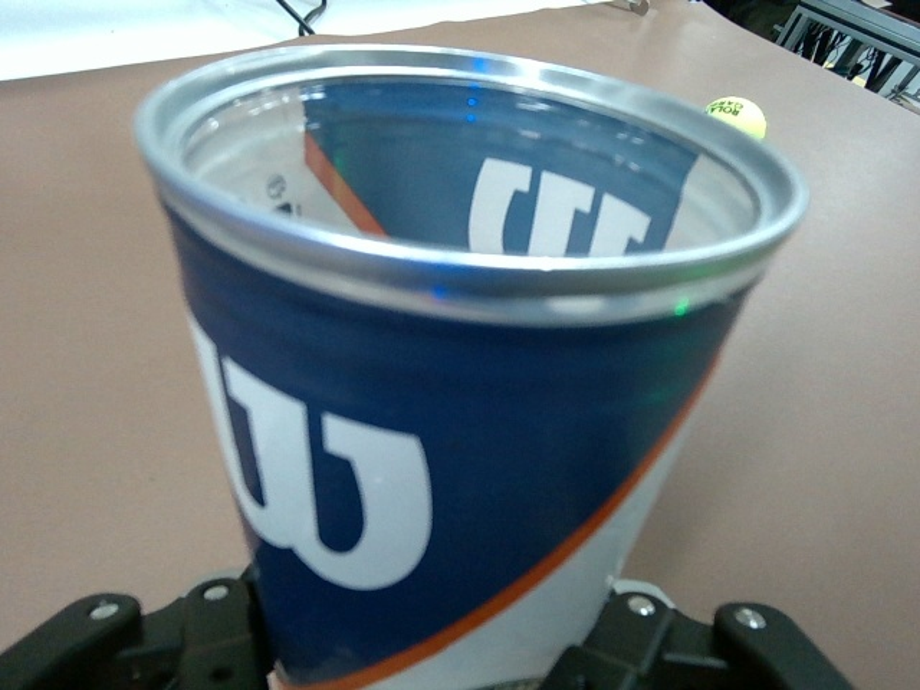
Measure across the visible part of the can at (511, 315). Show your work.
True span ≈ 12.6 cm
Opposite edges: (441, 48), (593, 623)
Span in pixels = √((593 - 441)² + (623 - 48)²) = 595 px
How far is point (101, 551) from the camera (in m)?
0.230
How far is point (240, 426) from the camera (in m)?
0.081
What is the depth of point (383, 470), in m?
0.074
